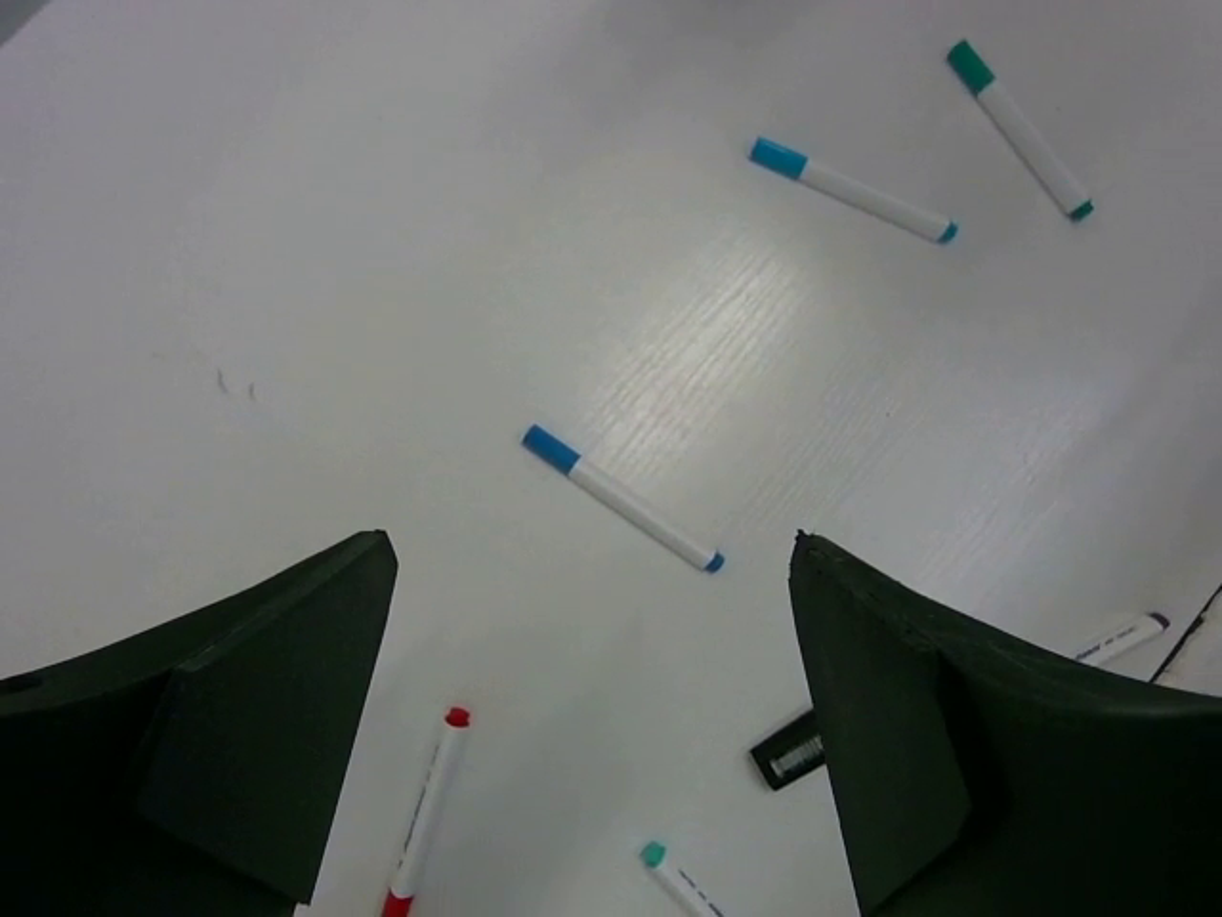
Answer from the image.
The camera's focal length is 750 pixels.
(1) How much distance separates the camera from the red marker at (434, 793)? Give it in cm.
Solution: I'd say 36.9 centimeters.
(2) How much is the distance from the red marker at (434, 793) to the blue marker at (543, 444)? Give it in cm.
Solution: Roughly 18.3 centimeters in a straight line.
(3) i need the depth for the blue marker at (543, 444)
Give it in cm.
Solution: 39.1 centimeters, roughly.
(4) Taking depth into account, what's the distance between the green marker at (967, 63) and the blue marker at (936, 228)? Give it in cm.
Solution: It's about 10.1 centimeters.
